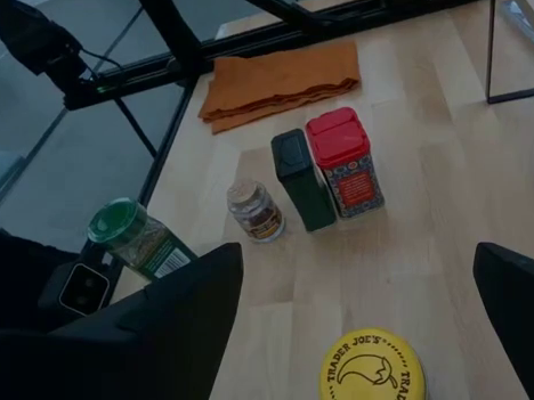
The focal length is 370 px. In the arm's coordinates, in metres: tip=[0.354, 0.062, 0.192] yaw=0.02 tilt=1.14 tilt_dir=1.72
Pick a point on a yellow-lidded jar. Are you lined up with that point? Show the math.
Yellow-lidded jar: pixel (372, 364)
Spot straight below the gripper: (396, 360)
Gap right in the picture ≈ -0.011 m
Gap up in the picture ≈ -0.001 m
Picture right, in the arm's axes = (cos(yaw), sin(yaw)) = (cos(0.02), sin(0.02)) = (1.000, 0.020)
Picture up, in the arm's axes = (-sin(yaw), cos(yaw)) = (-0.020, 1.000)
Move = gap right × picture right + gap up × picture up = -0.011 × (1.000, 0.020) + (-0.001) × (-0.020, 1.000) = (-0.011, -0.001) m
Goal = tip + move = (0.354, 0.062) + (-0.011, -0.001) = (0.343, 0.061) m
Length of the move = √((-0.011)² + (-0.001)²) = 0.011 m
Lined up (within 0.02 m)? 0.011 < 0.02, so yes
